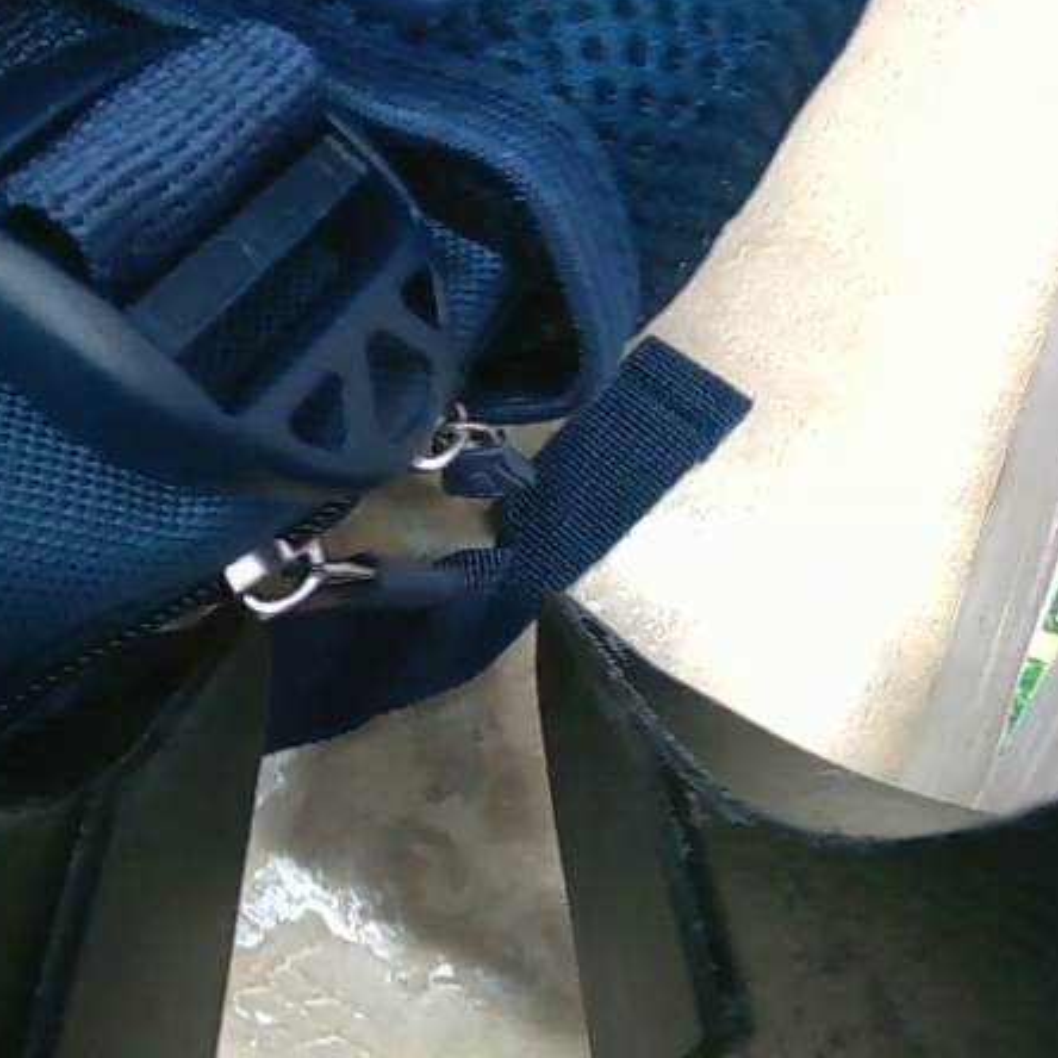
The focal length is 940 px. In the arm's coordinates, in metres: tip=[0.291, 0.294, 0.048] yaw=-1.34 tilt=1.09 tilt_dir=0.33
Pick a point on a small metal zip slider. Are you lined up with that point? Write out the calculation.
Small metal zip slider: pixel (475, 461)
Going straight down, the gripper lands at: (398, 613)
Offset right in the image ≈ 0.012 m
Offset up in the image ≈ 0.026 m
Image right, in the arm's axes = (cos(yaw), sin(yaw)) = (cos(-1.34), sin(-1.34)) = (0.229, -0.973)
Image up, in the arm's axes = (-sin(yaw), cos(yaw)) = (0.973, 0.229)
Move = offset right × image right + offset up × image up = 0.012 × (0.229, -0.973) + 0.026 × (0.973, 0.229) = (0.028, -0.006) m
Goal = tip + move = (0.291, 0.294) + (0.028, -0.006) = (0.319, 0.288) m
Distance to move = √(0.028² + (-0.006)²) = 0.029 m
Lined up (within 0.02 m)? 0.029 ≥ 0.02, so no
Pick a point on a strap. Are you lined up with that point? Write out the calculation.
Strap: pixel (349, 666)
Going straight down, the gripper lands at: (398, 613)
Offset right in the image ≈ -0.011 m
Offset up in the image ≈ -0.008 m
Image right, in the arm's axes = (cos(yaw), sin(yaw)) = (cos(-1.34), sin(-1.34)) = (0.229, -0.973)
Image up, in the arm's axes = (-sin(yaw), cos(yaw)) = (0.973, 0.229)
Move = offset right × image right + offset up × image up = -0.011 × (0.229, -0.973) + (-0.008) × (0.973, 0.229) = (-0.010, 0.009) m
Goal = tip + move = (0.291, 0.294) + (-0.010, 0.009) = (0.281, 0.303) m
Distance to move = √((-0.010)² + 0.009²) = 0.013 m
Lined up (within 0.02 m)? 0.013 < 0.02, so yes
